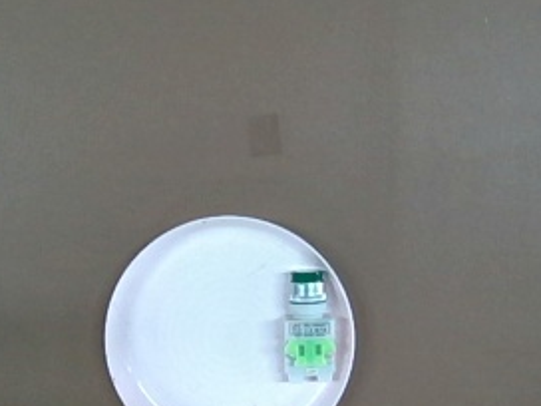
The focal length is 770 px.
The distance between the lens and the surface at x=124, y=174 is 58.1 cm.
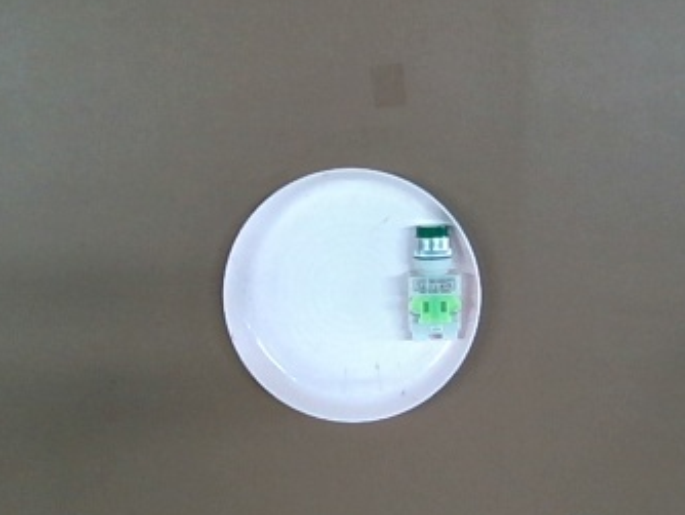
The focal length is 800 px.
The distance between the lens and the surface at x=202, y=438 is 61.0 cm.
